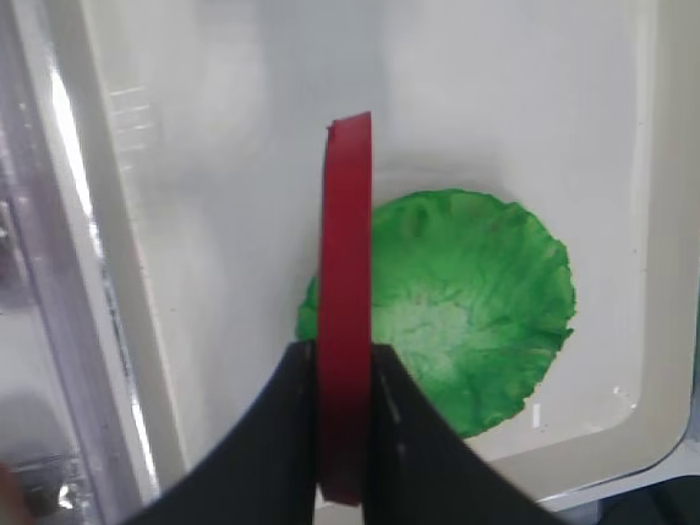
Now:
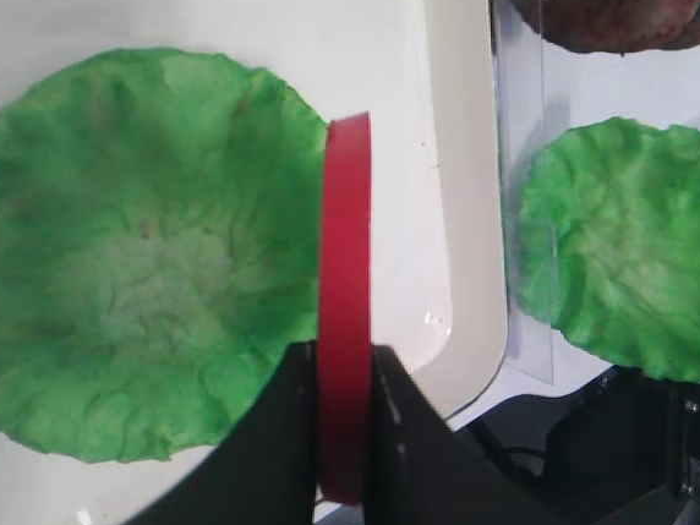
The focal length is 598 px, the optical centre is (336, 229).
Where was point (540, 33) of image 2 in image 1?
out of view
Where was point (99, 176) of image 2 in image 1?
[399, 263]
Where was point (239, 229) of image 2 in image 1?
[478, 305]
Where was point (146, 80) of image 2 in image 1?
[438, 208]
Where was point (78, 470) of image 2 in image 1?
hidden
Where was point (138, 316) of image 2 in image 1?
[404, 352]
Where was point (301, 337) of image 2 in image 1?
[509, 387]
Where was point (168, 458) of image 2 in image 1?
hidden
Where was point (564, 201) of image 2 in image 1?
out of view
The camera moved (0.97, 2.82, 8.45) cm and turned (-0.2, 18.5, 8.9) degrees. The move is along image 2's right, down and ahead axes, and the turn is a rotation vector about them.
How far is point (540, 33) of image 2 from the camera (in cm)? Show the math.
Match in image 1: out of view, so can't triangulate
Depth by eye ≈ 22.3 cm
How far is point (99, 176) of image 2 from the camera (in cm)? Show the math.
Match in image 1: (399, 263)
Lens distortion: small
With the camera's turn undone = (399, 263) rotated by (0.2, -18.5, -8.9) degrees = (209, 266)
Shift in x = 209 − 99 = 110 px
Pixels from centre = 209 − 336 = -127 px
Depth = (focal length × move right − pixels from centre × move ahead) / shift = (598 × 0.97 − (-127) × 8.45) / 110 = (580.06 − (-1073.15)) / 110 = 1653.21 / 110 = 15.0 cm
